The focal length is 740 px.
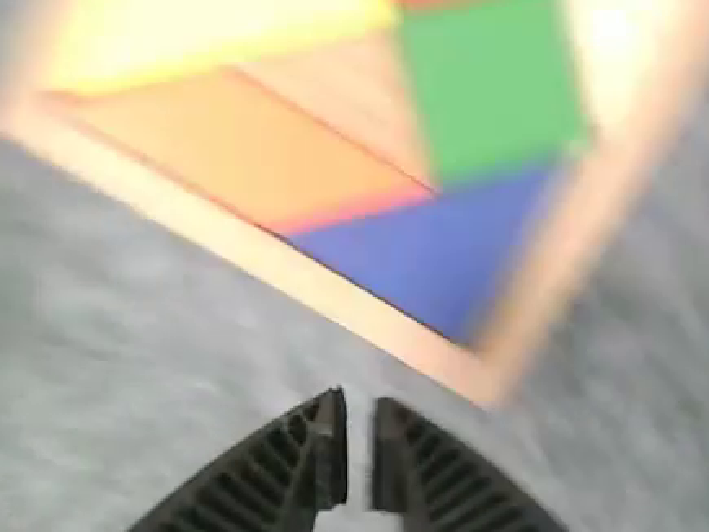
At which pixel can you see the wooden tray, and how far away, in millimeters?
(220, 226), 165 millimeters

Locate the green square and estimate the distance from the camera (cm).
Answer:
(489, 77), 15.8 cm

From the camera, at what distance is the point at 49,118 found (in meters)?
0.164

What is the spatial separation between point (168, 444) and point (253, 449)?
0.247ft

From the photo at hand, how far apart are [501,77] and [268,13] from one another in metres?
0.051

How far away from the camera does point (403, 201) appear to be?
6.45 inches

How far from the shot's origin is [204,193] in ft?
0.534

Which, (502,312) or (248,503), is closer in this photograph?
(248,503)

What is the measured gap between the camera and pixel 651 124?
6.38 inches

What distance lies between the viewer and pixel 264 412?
175 mm

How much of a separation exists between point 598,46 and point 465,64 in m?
0.031

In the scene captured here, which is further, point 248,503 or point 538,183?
point 538,183

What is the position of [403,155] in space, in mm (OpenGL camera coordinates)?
(11, 24, -161)

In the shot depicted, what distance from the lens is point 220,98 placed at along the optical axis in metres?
0.160

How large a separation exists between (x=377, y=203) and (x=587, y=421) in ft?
0.246

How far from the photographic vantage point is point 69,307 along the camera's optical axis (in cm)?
17.2

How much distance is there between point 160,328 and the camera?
0.566 feet

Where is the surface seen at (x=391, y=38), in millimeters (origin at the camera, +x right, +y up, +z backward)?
(8, 48, -157)
